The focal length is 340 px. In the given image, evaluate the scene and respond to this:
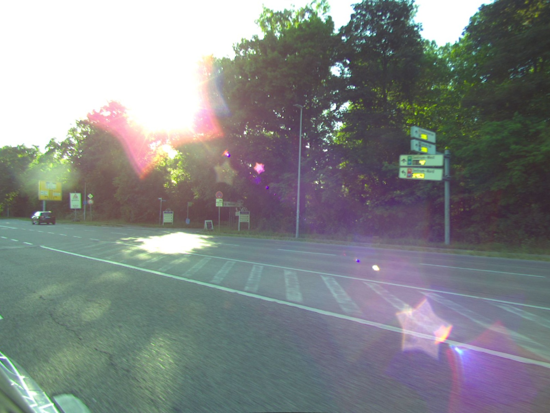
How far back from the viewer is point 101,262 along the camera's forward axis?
35.6ft

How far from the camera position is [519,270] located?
28.4 ft

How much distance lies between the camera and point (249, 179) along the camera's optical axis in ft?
93.2

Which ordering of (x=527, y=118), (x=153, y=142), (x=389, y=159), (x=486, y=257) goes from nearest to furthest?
(x=486, y=257) < (x=527, y=118) < (x=389, y=159) < (x=153, y=142)

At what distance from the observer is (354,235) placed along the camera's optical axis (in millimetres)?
21798

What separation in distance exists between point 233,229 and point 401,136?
17709 mm

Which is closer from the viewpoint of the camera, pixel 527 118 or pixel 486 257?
pixel 486 257

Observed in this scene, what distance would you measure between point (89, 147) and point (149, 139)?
2030 cm

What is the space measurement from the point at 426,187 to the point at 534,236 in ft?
16.8

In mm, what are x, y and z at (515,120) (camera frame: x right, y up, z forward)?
(10188, 3540, 14060)

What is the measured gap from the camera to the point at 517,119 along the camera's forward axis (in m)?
16.4

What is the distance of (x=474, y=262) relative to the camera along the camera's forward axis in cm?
1025

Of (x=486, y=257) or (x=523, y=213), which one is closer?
(x=486, y=257)

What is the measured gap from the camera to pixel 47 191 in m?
58.3

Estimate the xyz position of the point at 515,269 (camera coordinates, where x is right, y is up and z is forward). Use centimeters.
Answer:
(639, -162, 885)

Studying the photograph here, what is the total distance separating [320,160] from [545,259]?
1326 cm

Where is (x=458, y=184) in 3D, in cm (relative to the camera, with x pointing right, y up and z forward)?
(967, 111, 1768)

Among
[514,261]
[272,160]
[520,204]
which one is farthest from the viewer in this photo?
[272,160]

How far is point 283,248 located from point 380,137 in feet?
28.2

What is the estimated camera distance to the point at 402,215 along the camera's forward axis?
62.6ft

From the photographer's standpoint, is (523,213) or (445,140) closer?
(523,213)

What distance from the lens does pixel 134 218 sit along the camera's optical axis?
4352 centimetres

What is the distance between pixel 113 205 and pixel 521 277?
5451cm
